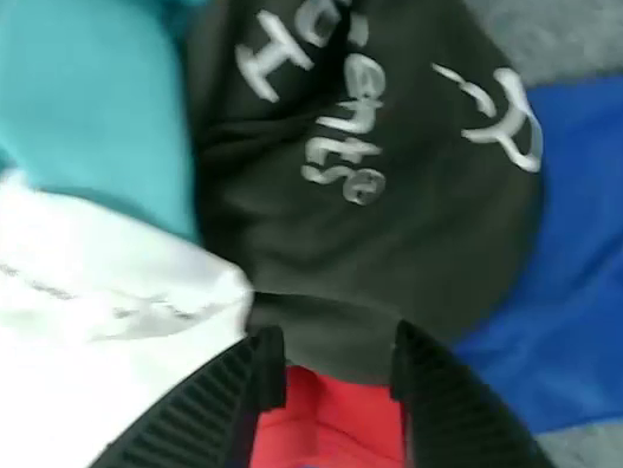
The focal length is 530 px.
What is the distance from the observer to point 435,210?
0.658 ft

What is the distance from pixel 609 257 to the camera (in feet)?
0.727

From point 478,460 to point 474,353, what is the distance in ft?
0.498

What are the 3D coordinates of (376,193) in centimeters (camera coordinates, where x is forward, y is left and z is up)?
(20.0, -2.4, 1.5)

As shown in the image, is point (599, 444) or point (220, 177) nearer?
point (220, 177)

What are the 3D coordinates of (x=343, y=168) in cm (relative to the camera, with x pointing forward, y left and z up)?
(20.0, -1.2, 2.4)

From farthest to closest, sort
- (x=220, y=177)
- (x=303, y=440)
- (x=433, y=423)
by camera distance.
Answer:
(x=303, y=440) > (x=220, y=177) > (x=433, y=423)

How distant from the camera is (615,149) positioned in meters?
0.220

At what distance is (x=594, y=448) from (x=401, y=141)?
163mm

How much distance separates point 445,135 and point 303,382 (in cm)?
11.6

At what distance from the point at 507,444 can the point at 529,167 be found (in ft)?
0.454

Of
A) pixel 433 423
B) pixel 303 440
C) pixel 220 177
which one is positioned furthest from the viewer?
pixel 303 440

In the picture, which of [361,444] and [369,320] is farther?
[361,444]

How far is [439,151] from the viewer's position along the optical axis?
0.665 feet

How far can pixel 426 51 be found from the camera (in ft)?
0.650

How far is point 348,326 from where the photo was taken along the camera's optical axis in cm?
20.5

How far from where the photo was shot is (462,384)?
4.12 inches

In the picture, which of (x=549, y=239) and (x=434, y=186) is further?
(x=549, y=239)

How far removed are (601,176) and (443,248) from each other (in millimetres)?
78

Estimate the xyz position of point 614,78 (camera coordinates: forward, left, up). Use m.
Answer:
(0.218, -0.123, 0.063)

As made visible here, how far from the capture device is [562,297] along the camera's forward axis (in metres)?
0.224

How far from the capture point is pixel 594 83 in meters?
0.219
